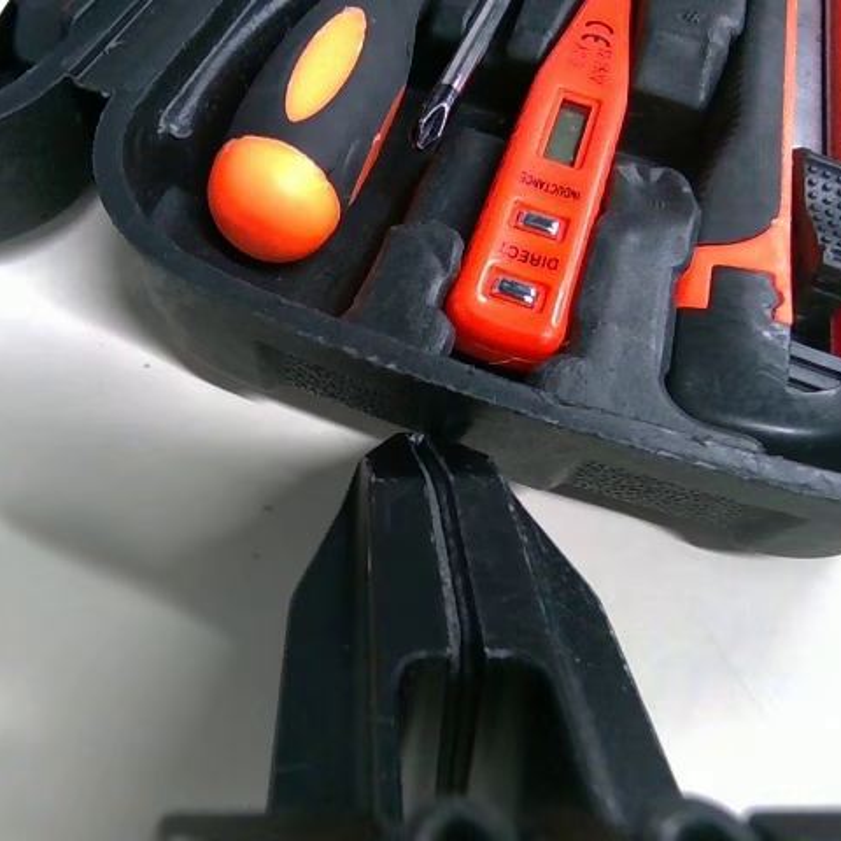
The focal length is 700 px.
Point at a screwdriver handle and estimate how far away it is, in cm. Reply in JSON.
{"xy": [302, 141], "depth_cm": 10.5}
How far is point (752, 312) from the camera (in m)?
0.102
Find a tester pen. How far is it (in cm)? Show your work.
Location: (545, 195)
Endpoints: (500, 166), (603, 194)
Size in pixels = sqrt((603 - 500)^2 + (194 - 166)^2) = 107 px
Physical size ≈ 1.7 cm
Depth = focal length * physical size / size in pixels = 700 * 1.7 / 107 = 11.1 cm
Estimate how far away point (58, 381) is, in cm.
10.8
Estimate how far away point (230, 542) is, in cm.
10.0
